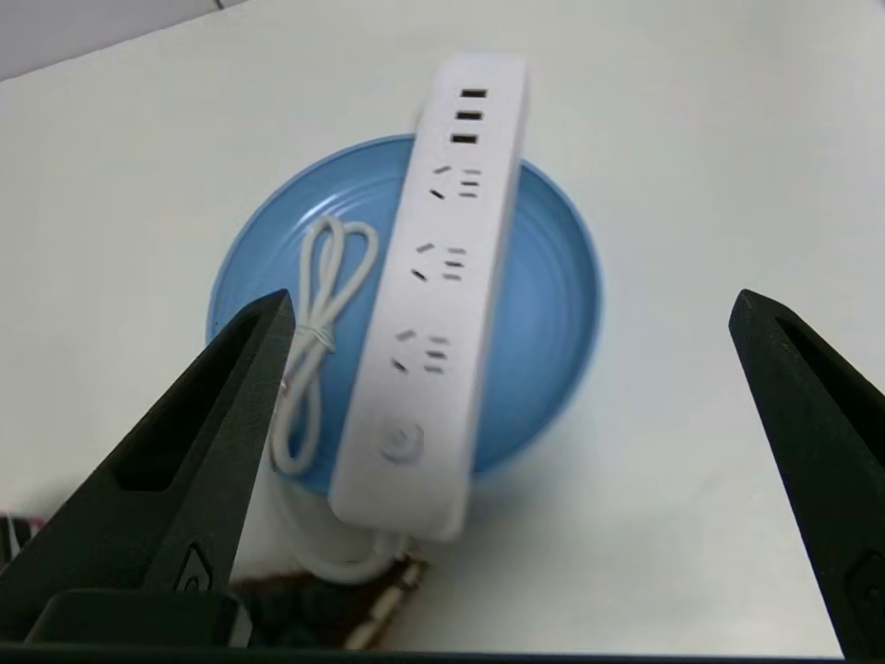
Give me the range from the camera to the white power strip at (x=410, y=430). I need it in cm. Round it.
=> The camera is 23 centimeters from the white power strip at (x=410, y=430).
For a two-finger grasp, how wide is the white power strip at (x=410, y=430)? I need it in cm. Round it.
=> That'd be about 5 centimeters.
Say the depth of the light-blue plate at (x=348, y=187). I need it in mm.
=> 348 millimeters.
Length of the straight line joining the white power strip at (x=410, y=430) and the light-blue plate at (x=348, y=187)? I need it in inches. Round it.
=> Around 7 inches.
